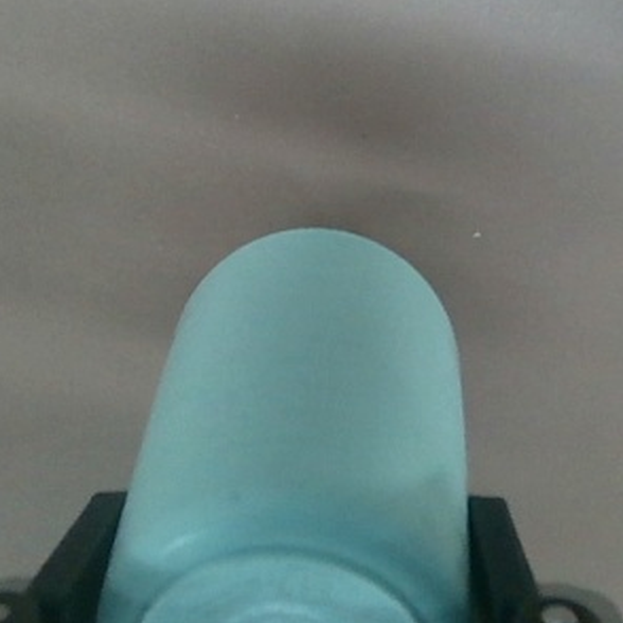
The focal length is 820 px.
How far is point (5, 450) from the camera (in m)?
0.36
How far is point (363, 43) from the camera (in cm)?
29.6
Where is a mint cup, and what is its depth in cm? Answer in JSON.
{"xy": [285, 594], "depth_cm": 11.6}
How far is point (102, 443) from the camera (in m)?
0.36
